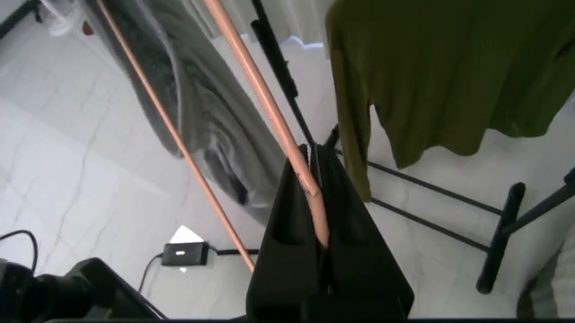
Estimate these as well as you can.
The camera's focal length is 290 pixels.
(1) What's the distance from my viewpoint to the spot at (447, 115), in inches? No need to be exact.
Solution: Approximately 24 inches.
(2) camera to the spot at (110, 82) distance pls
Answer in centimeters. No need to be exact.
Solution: The spot at (110, 82) sits about 210 centimeters away.
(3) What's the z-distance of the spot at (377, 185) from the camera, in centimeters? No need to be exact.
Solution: Close to 120 centimeters.
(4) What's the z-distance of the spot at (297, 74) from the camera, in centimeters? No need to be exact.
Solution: Close to 163 centimeters.
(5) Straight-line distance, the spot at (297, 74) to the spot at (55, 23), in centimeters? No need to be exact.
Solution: Estimated: 282 centimeters.
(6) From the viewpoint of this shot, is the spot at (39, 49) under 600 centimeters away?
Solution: yep
